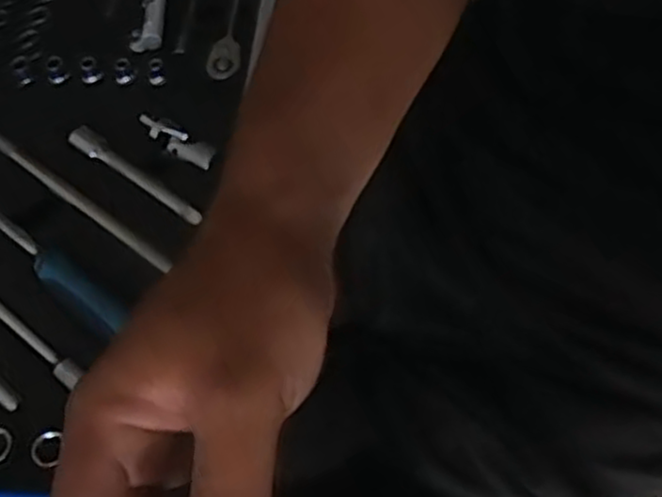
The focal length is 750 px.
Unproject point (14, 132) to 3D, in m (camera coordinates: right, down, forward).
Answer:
(-0.229, -0.084, 0.537)

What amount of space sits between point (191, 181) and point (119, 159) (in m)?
0.054

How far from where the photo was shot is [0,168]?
517mm

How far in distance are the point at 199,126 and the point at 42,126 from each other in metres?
0.117

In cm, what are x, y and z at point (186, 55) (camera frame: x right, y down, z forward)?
(-10.9, -14.6, 56.4)

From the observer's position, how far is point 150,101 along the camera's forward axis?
1.760 ft

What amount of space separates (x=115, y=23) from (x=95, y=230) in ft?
0.654

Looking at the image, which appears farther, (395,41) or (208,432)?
(395,41)

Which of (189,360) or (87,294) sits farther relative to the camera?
(87,294)

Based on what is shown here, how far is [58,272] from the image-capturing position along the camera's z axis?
17.97 inches

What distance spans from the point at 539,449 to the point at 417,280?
0.118m

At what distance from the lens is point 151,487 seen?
0.827 feet

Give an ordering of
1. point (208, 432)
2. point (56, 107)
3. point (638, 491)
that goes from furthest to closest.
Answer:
1. point (56, 107)
2. point (638, 491)
3. point (208, 432)

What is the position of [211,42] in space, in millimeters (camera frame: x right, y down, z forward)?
(-91, -156, 568)

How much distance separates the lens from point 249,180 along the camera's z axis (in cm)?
25.8

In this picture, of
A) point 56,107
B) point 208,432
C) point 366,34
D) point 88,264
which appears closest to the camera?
point 208,432

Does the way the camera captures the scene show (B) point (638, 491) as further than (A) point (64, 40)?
No

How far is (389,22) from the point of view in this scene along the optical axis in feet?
1.033

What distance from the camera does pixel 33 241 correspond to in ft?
1.552

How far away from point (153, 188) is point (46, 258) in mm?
82

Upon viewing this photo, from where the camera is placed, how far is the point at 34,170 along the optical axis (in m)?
0.520

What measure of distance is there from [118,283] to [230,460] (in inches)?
9.96

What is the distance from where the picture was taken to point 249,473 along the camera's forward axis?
0.726ft
